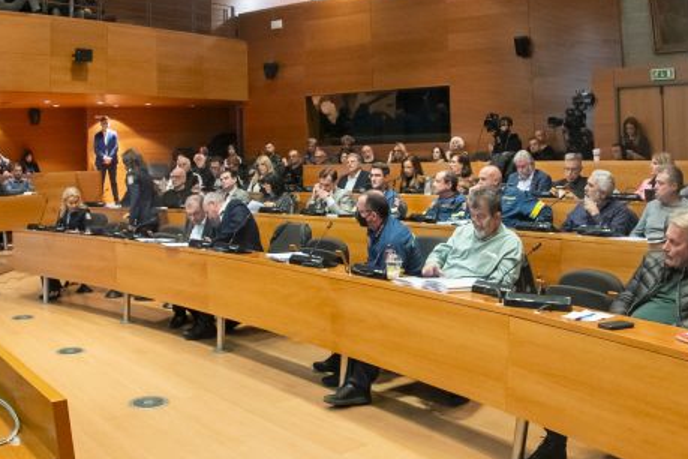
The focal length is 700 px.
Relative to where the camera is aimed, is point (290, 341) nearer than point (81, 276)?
Yes

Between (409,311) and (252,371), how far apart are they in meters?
1.62

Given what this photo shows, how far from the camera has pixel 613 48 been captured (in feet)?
39.7

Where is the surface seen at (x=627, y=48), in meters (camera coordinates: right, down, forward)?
(4.91, -3.16, 11.97)

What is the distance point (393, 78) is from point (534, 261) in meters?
8.97

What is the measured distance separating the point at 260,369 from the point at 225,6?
41.3 feet

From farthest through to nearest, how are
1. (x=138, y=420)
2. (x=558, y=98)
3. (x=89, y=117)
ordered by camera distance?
(x=89, y=117)
(x=558, y=98)
(x=138, y=420)

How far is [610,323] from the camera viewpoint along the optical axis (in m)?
2.89

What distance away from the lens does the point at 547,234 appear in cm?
541

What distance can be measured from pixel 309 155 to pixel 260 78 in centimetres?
311

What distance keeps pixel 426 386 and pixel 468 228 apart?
3.49 feet

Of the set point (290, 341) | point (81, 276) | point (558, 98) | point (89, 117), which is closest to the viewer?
point (290, 341)

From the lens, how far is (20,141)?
1522 cm

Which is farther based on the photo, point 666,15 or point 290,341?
point 666,15

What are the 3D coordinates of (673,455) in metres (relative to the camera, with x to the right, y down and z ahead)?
(1.19, 0.81, 2.58)

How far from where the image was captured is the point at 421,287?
3.75m

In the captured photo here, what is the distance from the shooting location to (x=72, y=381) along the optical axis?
185 inches

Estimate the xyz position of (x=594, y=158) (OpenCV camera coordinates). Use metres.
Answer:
(3.88, -1.13, 10.80)

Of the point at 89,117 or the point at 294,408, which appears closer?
the point at 294,408

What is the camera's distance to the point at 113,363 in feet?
16.8

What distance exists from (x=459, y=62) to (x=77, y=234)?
853cm

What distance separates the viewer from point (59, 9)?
1306 cm

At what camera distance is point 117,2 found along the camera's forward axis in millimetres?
15697
